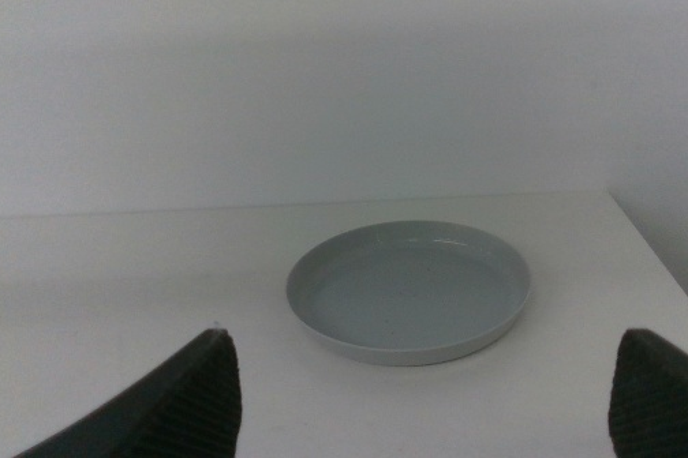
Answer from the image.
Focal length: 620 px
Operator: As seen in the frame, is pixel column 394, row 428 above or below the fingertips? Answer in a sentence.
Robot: In the frame, pixel column 394, row 428 is below the fingertips.
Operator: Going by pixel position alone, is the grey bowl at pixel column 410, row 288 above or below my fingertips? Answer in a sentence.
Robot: The grey bowl at pixel column 410, row 288 appears above the fingertips in the photo.
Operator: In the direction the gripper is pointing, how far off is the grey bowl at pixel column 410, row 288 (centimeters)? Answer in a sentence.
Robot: The forward distance from the fingertips along the gripper's pointing direction to the grey bowl at pixel column 410, row 288 is 34.1 centimeters.
